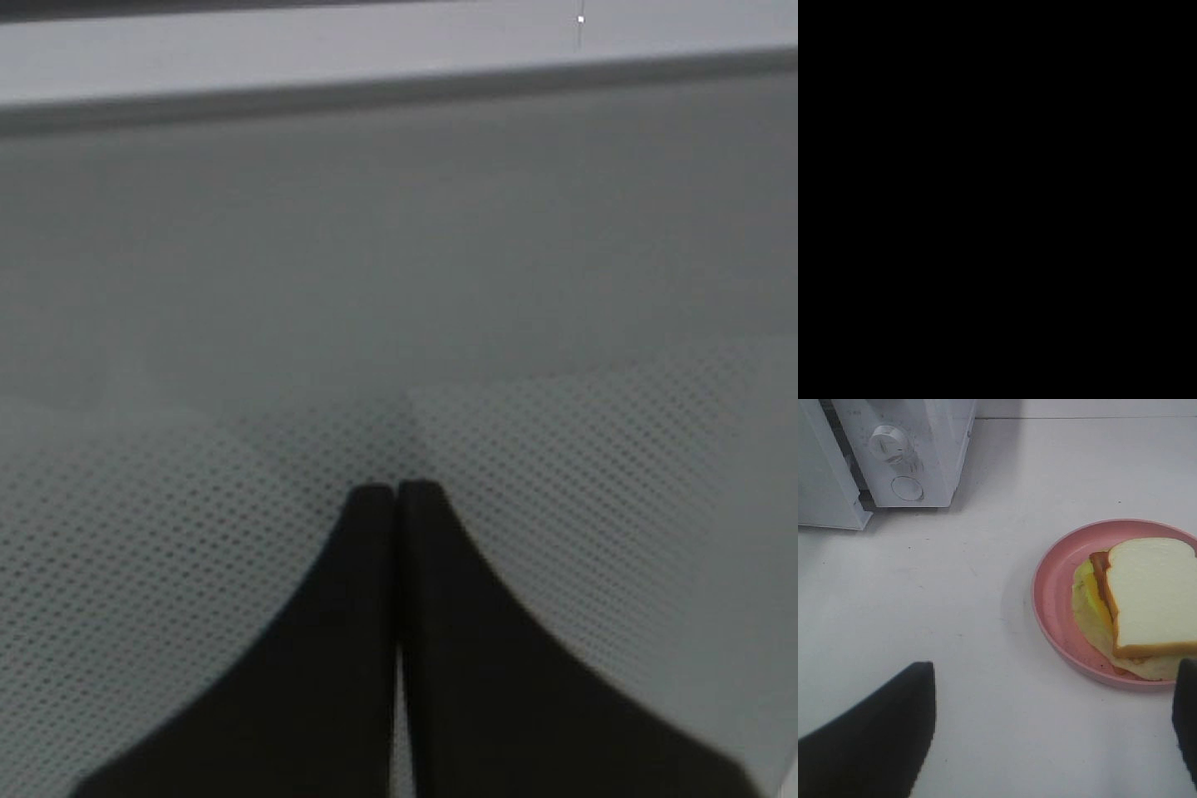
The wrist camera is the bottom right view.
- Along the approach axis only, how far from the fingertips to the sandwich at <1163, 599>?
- 24.6 cm
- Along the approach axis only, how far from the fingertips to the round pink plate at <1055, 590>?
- 30.9 cm
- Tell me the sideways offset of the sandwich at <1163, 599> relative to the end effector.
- right by 10.4 cm
